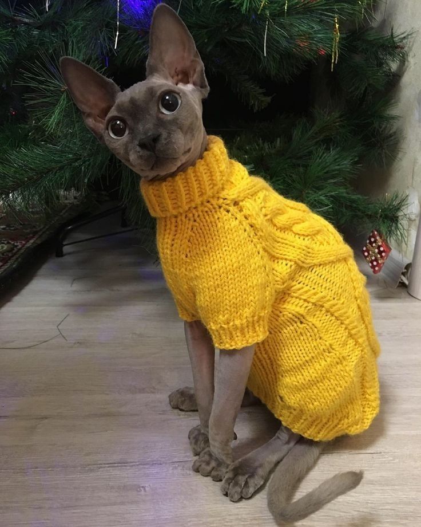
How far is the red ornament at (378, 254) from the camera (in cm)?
115.7
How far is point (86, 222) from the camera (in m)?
1.522
